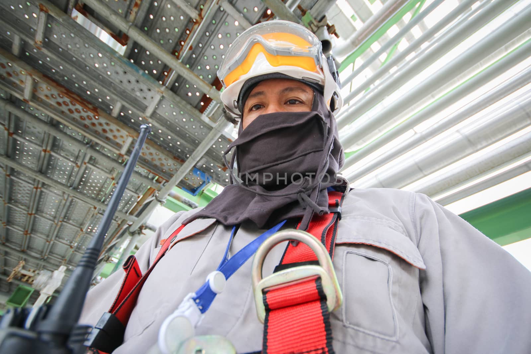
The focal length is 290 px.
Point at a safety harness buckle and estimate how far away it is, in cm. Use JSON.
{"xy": [294, 271], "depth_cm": 27.5}
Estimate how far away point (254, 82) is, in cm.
55.6
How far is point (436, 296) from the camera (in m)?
0.331
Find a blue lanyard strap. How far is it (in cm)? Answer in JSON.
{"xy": [231, 266], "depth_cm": 33.4}
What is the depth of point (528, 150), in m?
0.584
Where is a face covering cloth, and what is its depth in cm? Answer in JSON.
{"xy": [281, 169], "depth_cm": 43.0}
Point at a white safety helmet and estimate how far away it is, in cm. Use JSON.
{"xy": [276, 61], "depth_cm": 56.2}
